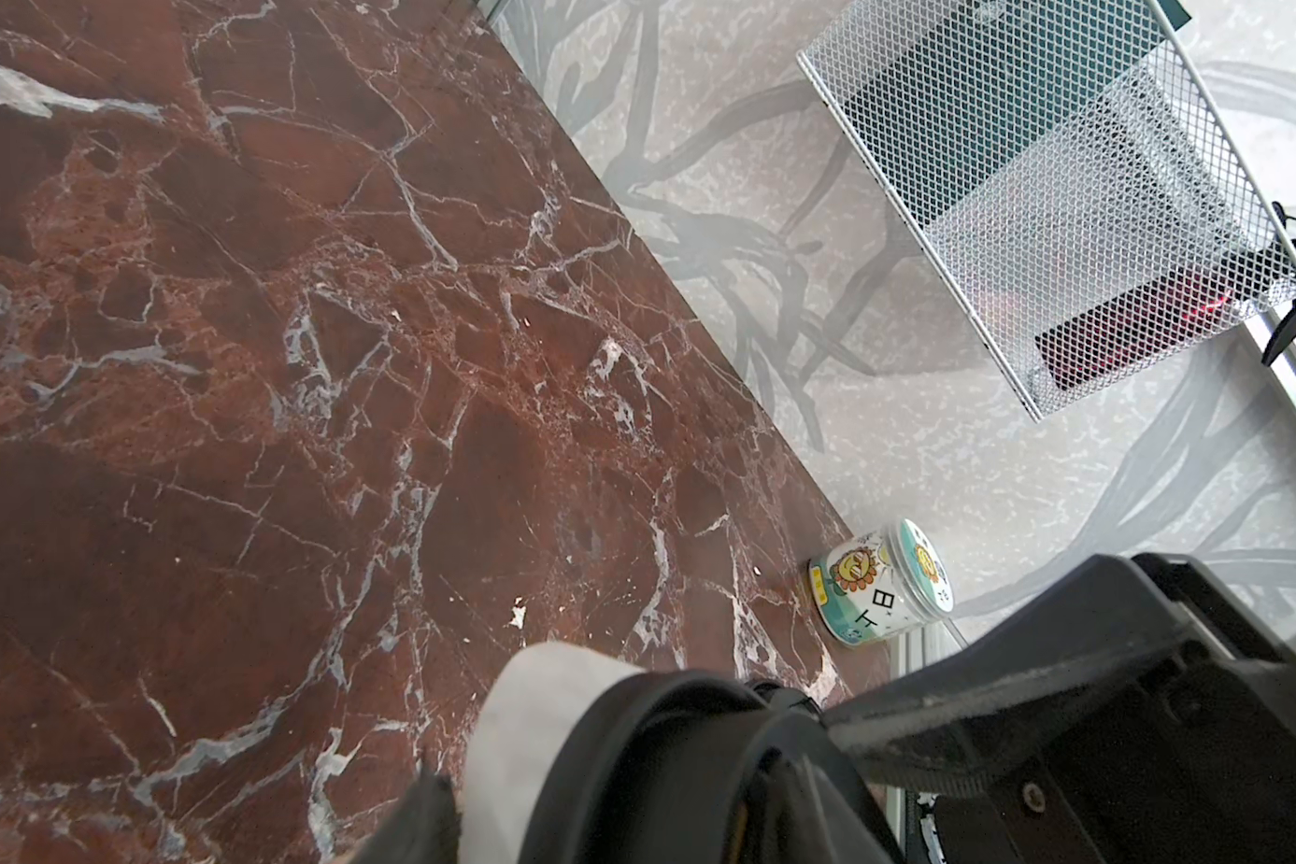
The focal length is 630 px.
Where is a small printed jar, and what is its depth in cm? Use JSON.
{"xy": [882, 587], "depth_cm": 50.5}
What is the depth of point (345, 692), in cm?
23.9
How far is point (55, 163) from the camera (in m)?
0.252
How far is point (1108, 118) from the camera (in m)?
0.457
